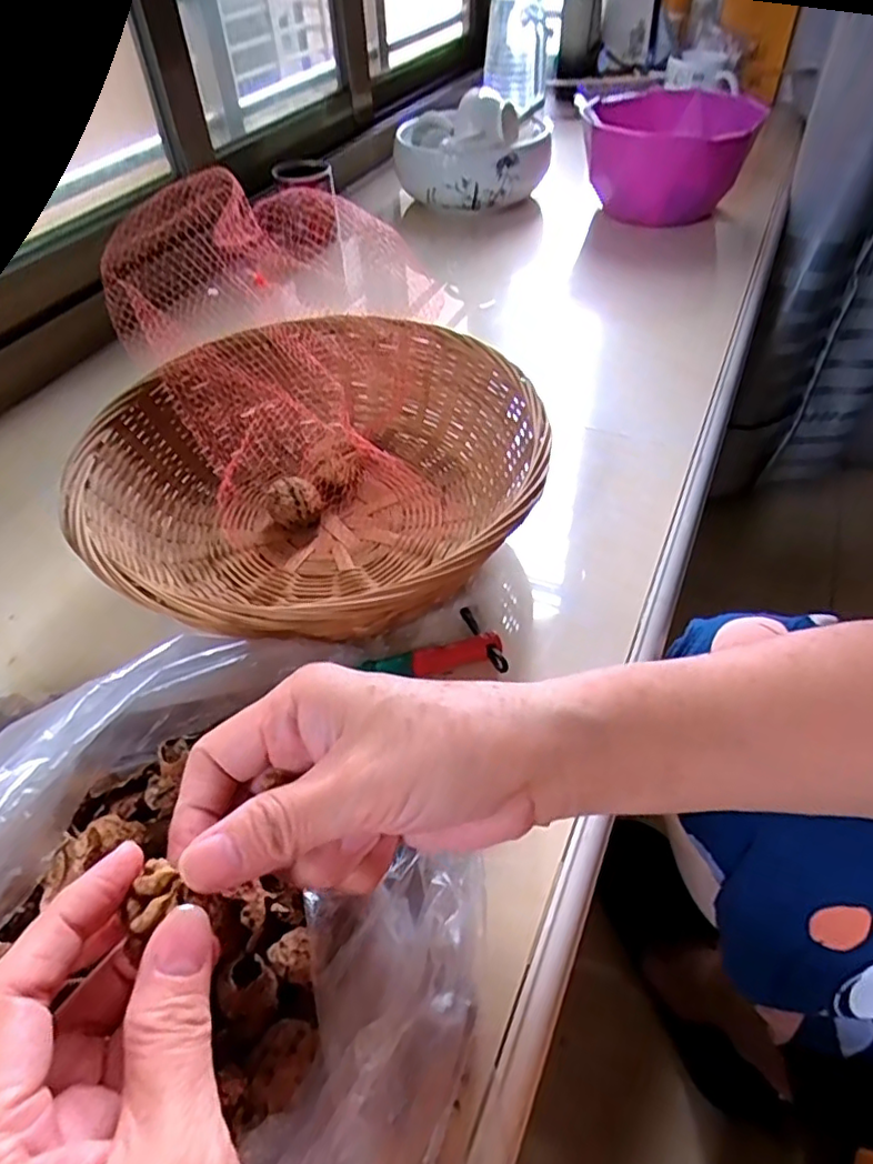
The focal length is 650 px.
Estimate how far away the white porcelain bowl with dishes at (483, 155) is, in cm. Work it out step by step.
Edges: (392, 148), (551, 148)
Physical span: about 20.1 cm
Span in pixels = 551 - 392 = 159 px
Depth = focal length * physical span / span in pixels = 650 * 20.1 / 159 = 82.2 cm
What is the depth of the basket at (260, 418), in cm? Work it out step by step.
Edges: (62, 480), (547, 477)
Physical span: about 28.9 cm
Span in pixels = sqrt((547 - 62)^2 + (480 - 477)^2) = 485 px
Depth = focal length * physical span / span in pixels = 650 * 28.9 / 485 = 38.7 cm
